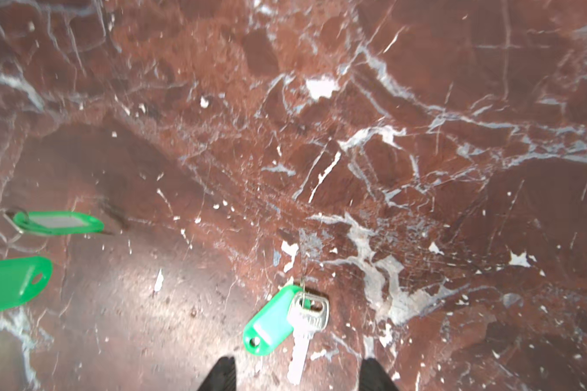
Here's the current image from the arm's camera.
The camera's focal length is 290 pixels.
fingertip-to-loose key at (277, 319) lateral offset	Left 0.8 centimeters
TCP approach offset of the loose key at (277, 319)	7.1 centimeters
